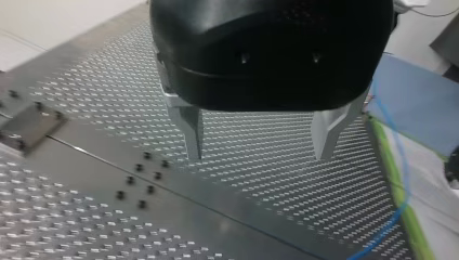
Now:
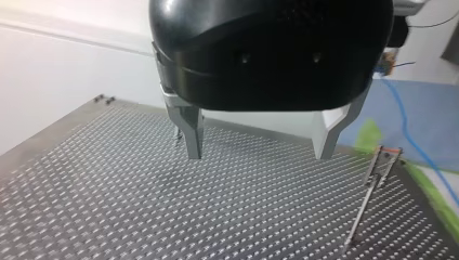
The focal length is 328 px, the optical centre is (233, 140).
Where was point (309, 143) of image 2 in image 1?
hidden
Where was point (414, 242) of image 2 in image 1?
[360, 163]
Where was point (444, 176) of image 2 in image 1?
[396, 135]
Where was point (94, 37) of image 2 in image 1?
out of view
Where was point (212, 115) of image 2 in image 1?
hidden
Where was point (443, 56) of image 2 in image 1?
[431, 46]
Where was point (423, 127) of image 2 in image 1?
[395, 98]
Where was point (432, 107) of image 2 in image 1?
[407, 85]
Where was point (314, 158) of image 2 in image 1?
hidden
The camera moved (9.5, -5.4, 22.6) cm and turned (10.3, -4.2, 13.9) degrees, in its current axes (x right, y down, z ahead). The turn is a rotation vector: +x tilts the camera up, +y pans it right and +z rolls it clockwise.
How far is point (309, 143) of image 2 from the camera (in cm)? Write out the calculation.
In image 1: hidden, so can't triangulate
Estimated depth ≈ 85.2 cm
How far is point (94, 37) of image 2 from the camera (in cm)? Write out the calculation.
In image 1: out of view, so can't triangulate
Estimated depth ≈ 133.6 cm
